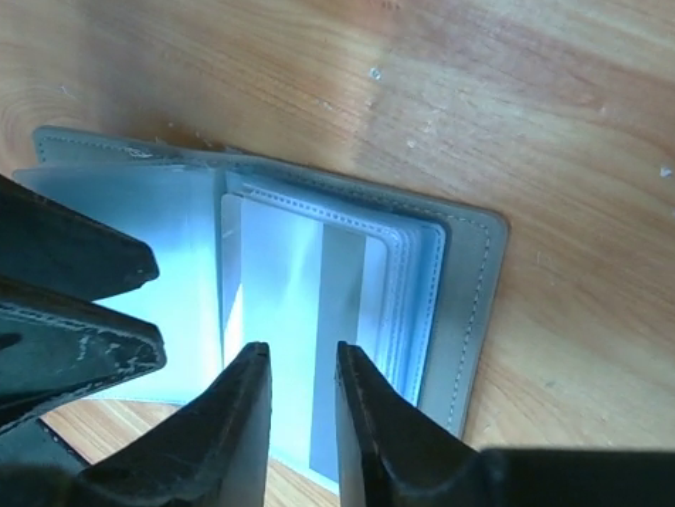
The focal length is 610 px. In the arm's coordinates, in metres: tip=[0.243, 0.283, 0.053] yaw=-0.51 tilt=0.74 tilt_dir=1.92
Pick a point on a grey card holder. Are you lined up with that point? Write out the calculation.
Grey card holder: at (314, 259)
Where the gripper would land if lowered straight down: (336, 314)
Offset right in the image ~ -0.007 m
Offset up in the image ~ 0.016 m
Image right, in the arm's axes = (cos(yaw), sin(yaw)) = (cos(-0.51), sin(-0.51)) = (0.873, -0.488)
Image up, in the arm's axes = (-sin(yaw), cos(yaw)) = (0.488, 0.873)
Move = offset right * image right + offset up * image up = -0.007 * (0.873, -0.488) + 0.016 * (0.488, 0.873) = (0.002, 0.017) m
New position = tip + move = (0.243, 0.283) + (0.002, 0.017) = (0.245, 0.300) m
Distance to move = sqrt(0.002**2 + 0.017**2) = 0.017 m
Lined up (within 0.02 m)? 0.017 < 0.02, so yes
